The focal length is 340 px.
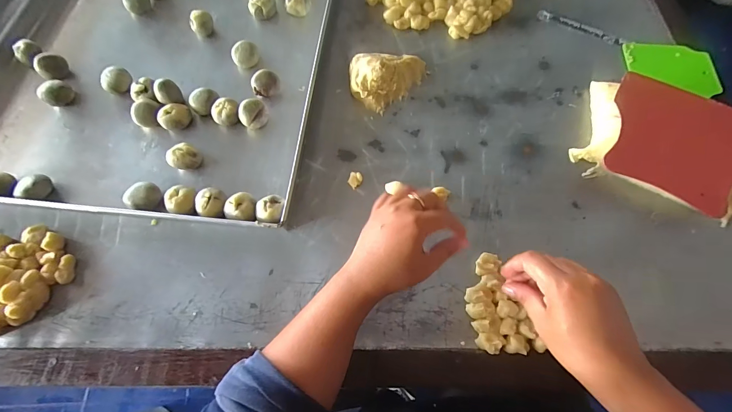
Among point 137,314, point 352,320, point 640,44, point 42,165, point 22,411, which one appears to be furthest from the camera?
point 22,411

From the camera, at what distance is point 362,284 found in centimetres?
33.1

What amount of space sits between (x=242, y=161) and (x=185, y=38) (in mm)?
268

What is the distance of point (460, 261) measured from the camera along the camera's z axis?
40.7cm

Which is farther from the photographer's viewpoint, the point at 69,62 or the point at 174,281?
the point at 69,62

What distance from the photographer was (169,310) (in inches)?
15.55

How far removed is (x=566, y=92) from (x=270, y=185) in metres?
0.44

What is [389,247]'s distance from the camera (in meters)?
0.34

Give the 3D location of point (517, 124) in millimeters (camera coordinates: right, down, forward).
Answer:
(216, -116, 489)

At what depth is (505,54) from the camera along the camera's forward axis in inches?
21.16

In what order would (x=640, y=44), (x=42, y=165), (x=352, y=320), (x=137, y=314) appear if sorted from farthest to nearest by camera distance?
(x=640, y=44)
(x=42, y=165)
(x=137, y=314)
(x=352, y=320)

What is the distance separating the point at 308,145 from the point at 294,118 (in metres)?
0.06

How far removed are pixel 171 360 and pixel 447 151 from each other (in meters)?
0.41

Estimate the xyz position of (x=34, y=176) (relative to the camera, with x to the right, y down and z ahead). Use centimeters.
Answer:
(-42.8, -3.8, 44.3)

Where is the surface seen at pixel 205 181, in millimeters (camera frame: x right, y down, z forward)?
(-216, -33, 462)

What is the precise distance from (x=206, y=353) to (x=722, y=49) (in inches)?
89.12

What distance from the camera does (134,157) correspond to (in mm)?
481

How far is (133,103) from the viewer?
1.585 ft

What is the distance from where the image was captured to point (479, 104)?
0.51 metres

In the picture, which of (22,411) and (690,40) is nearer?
(22,411)

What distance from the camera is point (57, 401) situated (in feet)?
3.21

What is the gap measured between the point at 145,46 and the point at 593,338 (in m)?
0.71

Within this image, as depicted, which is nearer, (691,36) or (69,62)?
(69,62)
